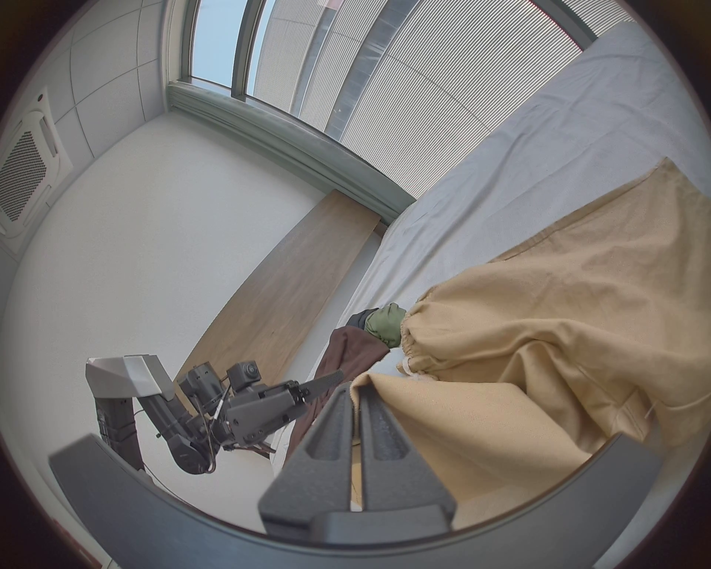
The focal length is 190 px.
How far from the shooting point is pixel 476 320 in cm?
19.2

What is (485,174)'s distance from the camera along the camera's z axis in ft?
1.418

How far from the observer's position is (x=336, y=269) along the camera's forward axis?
1019 millimetres

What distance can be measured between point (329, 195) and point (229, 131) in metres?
1.016

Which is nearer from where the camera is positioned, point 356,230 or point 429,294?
point 429,294

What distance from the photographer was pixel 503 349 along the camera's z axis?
139 mm

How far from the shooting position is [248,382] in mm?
194

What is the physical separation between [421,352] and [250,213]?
1162 millimetres

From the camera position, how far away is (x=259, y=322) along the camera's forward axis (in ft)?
2.621

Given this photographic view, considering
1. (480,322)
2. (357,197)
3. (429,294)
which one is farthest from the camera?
(357,197)

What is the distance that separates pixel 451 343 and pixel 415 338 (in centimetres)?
5.3

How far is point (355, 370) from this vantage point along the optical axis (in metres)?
0.359

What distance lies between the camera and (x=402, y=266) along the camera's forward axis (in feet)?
1.965

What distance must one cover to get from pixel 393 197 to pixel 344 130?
529 millimetres

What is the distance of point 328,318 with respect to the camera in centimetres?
92.0

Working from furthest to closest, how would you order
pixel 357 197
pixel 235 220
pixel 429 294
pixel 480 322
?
1. pixel 357 197
2. pixel 235 220
3. pixel 429 294
4. pixel 480 322

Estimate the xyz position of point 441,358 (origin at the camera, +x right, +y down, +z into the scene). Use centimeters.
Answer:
(9.9, 8.3, 19.9)

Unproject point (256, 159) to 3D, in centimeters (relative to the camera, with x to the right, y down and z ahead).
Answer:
(-72.2, -92.4, 115.3)

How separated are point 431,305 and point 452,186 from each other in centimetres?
59.7

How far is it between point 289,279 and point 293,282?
0.099 feet

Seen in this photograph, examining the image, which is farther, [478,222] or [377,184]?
[377,184]

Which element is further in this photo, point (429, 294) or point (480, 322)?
point (429, 294)

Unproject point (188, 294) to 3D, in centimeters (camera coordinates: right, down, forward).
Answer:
(-79.1, 4.4, 72.8)
